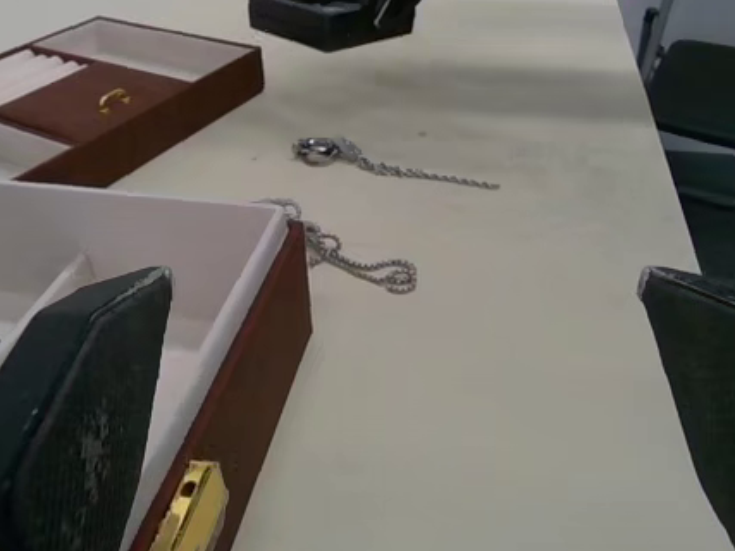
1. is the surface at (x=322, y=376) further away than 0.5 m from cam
No.
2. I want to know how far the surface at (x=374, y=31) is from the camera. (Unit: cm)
37.5 cm.
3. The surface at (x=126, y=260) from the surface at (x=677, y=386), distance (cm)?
20.1 cm.
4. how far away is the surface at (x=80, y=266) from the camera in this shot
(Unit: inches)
9.7 in.
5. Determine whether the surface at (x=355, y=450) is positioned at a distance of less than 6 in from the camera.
No.
